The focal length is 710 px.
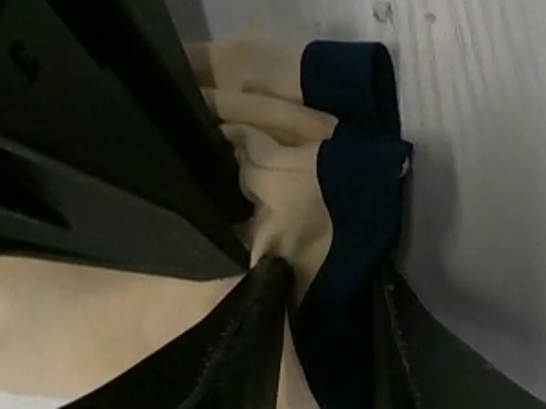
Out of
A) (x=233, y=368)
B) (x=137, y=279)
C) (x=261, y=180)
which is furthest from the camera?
(x=137, y=279)

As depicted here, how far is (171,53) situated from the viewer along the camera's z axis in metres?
0.132

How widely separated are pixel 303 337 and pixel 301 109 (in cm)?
4.6

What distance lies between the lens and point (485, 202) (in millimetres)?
138

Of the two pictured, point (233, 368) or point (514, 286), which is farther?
point (514, 286)

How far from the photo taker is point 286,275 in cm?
14.5

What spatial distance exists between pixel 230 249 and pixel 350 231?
0.024 metres

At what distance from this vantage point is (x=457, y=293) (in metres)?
0.145

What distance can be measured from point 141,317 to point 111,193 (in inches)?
2.62

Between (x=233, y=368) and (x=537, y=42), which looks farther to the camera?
(x=537, y=42)

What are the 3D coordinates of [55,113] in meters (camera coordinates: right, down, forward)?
(-0.029, -0.012, 0.099)

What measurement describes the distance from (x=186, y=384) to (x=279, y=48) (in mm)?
83

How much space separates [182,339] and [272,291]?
0.031 m

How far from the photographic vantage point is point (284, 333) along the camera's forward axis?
0.486 feet

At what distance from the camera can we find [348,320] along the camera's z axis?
0.144 metres

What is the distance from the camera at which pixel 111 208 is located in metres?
0.116

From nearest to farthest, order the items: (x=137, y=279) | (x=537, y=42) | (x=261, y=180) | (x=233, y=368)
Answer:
1. (x=233, y=368)
2. (x=537, y=42)
3. (x=261, y=180)
4. (x=137, y=279)

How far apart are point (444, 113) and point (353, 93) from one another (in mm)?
19

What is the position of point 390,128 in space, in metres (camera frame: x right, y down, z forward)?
(0.024, -0.015, 0.141)

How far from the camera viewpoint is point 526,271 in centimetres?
13.7

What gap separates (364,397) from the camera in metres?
0.146

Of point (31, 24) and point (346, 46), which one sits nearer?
point (31, 24)

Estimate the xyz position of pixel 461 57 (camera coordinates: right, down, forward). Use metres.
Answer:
(0.037, -0.029, 0.134)
